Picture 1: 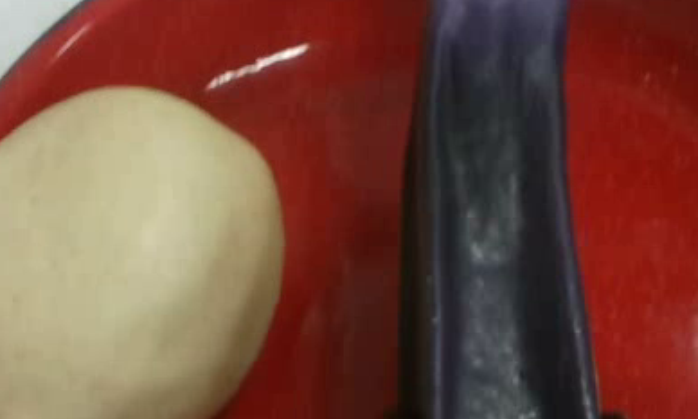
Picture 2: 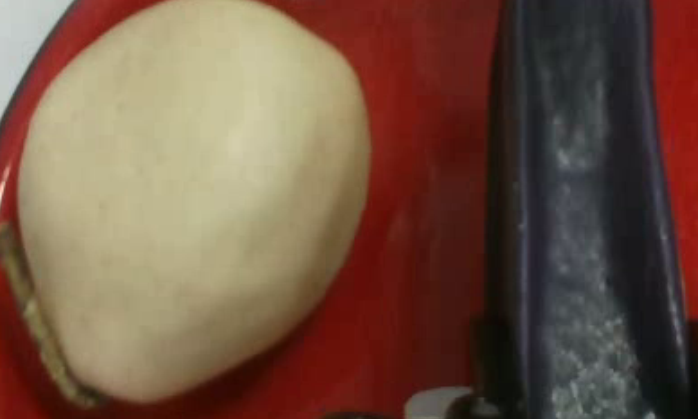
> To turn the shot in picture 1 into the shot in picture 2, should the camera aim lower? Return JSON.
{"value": "yes"}
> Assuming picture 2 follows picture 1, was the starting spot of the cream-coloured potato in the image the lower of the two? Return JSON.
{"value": "yes"}
